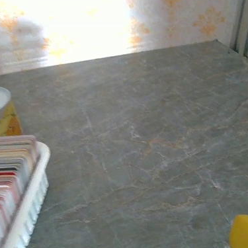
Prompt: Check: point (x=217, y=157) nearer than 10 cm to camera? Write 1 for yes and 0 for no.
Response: 0

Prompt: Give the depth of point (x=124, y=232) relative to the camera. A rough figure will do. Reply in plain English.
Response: Estimated at 20 cm.

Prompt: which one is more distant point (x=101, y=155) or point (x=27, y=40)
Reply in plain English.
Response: Point (x=27, y=40).

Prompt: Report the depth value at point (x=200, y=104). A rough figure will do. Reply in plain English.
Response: Somewhere near 34 cm.

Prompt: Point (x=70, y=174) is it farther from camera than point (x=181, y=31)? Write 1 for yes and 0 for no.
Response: 0

